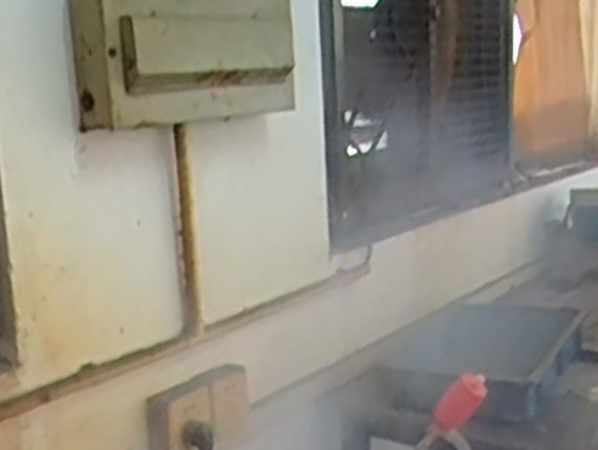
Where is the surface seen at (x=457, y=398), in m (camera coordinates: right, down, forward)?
(0.267, 0.291, 1.467)

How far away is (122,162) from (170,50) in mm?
166

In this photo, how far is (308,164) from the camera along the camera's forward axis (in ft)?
5.231

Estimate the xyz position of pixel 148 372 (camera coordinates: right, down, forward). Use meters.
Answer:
(-0.218, 0.215, 1.290)

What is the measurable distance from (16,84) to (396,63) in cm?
104.4

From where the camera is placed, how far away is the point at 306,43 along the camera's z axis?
157.7 cm

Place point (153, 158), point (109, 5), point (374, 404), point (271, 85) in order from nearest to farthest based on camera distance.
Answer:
point (109, 5)
point (153, 158)
point (271, 85)
point (374, 404)

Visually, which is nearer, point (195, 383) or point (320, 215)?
point (195, 383)

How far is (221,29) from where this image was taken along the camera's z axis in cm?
123.8

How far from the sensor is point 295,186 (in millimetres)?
1570

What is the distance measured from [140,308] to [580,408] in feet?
2.832

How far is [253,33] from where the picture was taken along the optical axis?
4.249 feet

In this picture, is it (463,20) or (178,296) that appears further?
(463,20)

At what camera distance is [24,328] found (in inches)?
44.28

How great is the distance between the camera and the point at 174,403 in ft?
4.304

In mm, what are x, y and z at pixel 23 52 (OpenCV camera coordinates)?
(-328, -205, 1077)

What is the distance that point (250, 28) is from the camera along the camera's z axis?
51.02 inches

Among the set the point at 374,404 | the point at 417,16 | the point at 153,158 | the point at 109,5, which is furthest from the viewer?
the point at 417,16

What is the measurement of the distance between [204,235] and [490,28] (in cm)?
123.5

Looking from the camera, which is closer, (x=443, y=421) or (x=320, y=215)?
(x=443, y=421)

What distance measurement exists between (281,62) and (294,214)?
1.081ft

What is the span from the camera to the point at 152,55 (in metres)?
1.133

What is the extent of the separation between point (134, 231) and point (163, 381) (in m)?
0.232
